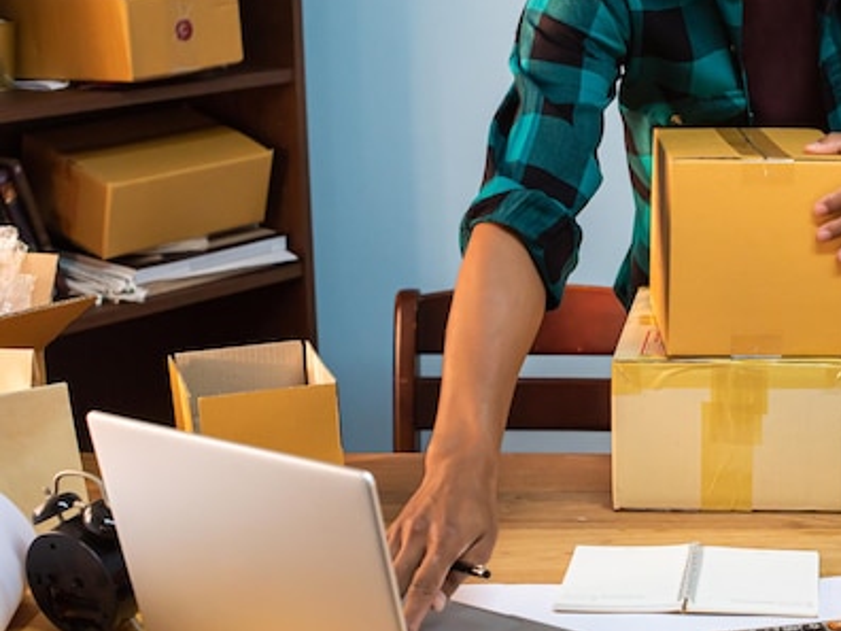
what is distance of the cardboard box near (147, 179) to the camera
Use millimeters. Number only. 3267
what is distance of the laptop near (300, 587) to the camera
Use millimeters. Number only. 1705
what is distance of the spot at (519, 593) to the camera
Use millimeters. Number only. 1966
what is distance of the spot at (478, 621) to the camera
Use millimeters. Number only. 1893
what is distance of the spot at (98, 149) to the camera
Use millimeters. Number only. 3353
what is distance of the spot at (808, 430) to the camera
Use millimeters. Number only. 2134
